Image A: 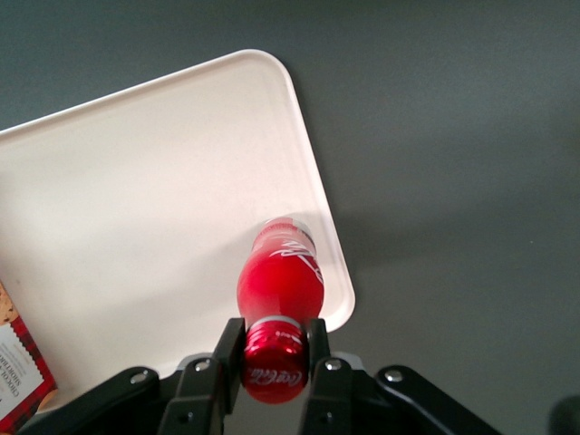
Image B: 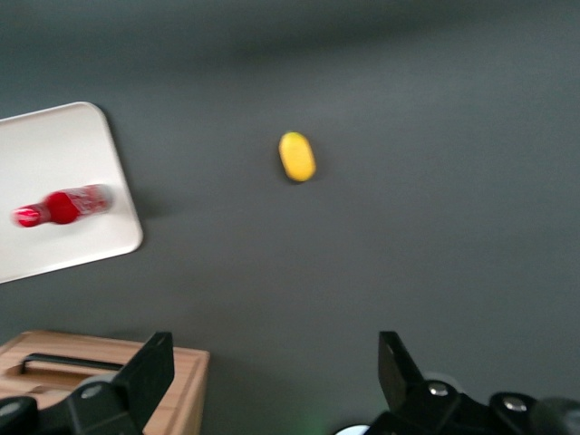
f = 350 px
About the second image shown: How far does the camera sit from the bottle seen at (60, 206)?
18.7 inches
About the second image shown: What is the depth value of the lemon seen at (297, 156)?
22.4 inches
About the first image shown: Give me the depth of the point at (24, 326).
13.0 inches
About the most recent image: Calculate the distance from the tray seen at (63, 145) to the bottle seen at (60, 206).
6.6 inches
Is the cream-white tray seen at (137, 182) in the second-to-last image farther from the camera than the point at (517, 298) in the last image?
nope
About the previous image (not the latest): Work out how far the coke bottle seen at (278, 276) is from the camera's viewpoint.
7.0 inches
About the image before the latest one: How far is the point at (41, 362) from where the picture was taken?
13.2 inches
